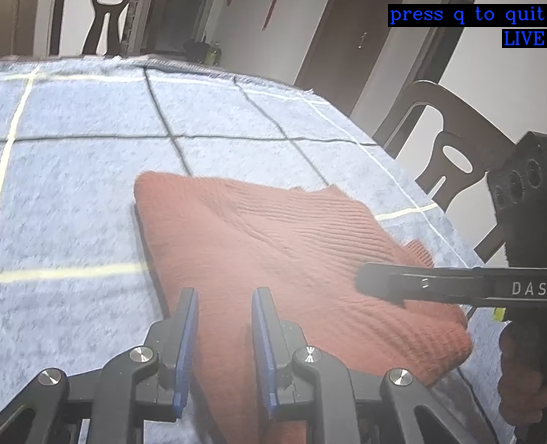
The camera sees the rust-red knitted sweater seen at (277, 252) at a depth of 18.1 centimetres.
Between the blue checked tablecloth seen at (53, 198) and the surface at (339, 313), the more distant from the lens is the blue checked tablecloth seen at (53, 198).
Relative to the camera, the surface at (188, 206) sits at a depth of 18.8 centimetres.
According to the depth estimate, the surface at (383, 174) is 44.4 centimetres from the camera.
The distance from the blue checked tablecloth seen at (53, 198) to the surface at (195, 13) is 372.2 centimetres.
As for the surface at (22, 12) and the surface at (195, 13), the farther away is the surface at (195, 13).
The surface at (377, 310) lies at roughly 15.8 centimetres from the camera.
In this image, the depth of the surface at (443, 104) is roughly 57.5 centimetres.
